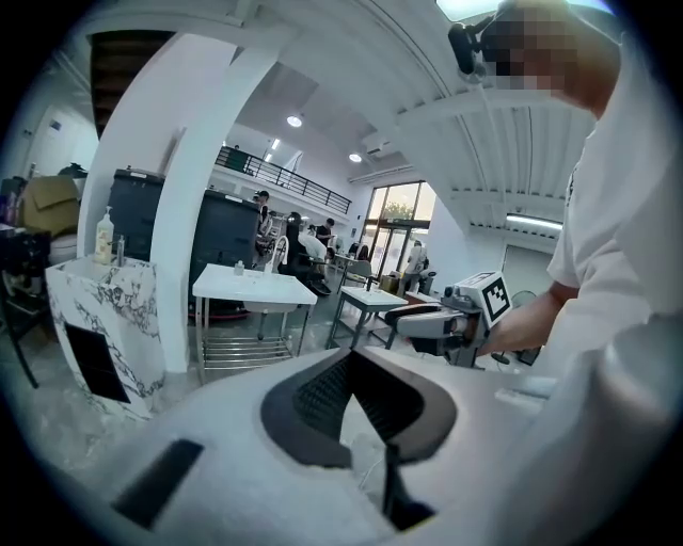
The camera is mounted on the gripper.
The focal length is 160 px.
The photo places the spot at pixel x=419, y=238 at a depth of 5.25 meters.
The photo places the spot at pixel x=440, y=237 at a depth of 4.41 meters.
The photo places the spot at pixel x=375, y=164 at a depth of 6.02 meters.
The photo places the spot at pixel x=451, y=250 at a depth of 4.12 meters.
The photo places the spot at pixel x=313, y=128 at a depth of 5.06 meters.
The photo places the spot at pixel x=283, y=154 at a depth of 5.29 meters.
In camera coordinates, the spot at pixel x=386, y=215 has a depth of 6.36 meters.
